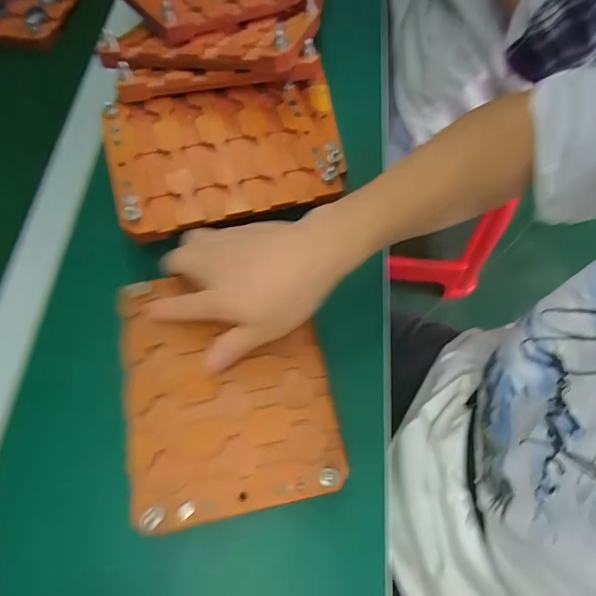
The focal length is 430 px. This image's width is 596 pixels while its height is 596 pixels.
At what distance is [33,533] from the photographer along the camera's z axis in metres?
0.313

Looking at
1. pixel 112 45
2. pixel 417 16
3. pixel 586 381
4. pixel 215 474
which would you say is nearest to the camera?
pixel 586 381

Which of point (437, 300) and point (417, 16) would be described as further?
point (437, 300)

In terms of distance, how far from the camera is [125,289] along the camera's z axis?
13.99 inches

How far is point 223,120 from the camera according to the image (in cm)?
40.8

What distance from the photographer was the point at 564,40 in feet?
1.523

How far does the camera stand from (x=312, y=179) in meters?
0.389

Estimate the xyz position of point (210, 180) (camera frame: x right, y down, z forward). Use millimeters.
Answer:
(-77, -103, 378)

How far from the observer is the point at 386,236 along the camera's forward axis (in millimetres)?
303

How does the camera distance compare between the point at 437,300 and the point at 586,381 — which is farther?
the point at 437,300

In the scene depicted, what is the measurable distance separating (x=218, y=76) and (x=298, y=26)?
0.124m

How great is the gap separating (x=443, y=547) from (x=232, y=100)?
0.458 m

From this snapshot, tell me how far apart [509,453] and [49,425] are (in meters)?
0.355

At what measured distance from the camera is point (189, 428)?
318 millimetres

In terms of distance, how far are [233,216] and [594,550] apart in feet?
1.067

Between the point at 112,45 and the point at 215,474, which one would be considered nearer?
the point at 215,474

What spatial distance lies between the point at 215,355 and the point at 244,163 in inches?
6.99

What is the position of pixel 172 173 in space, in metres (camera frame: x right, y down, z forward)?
(-0.110, -0.109, 0.377)

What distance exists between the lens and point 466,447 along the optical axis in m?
0.388

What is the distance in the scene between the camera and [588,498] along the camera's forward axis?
0.823 feet

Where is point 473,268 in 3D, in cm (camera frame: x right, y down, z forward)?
(41.6, -7.0, 102.4)

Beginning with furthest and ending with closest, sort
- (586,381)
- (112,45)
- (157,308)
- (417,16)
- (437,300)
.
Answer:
(437,300)
(417,16)
(112,45)
(157,308)
(586,381)

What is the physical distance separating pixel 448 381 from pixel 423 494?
0.114 metres
